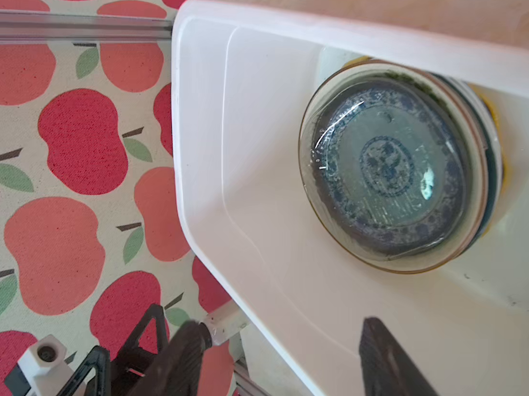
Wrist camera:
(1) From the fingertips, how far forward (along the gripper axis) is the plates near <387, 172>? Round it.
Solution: 19 centimetres
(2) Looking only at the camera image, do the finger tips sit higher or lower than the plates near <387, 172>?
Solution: lower
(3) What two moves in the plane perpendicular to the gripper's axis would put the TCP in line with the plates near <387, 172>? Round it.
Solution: right: 10 centimetres, down: 5 centimetres
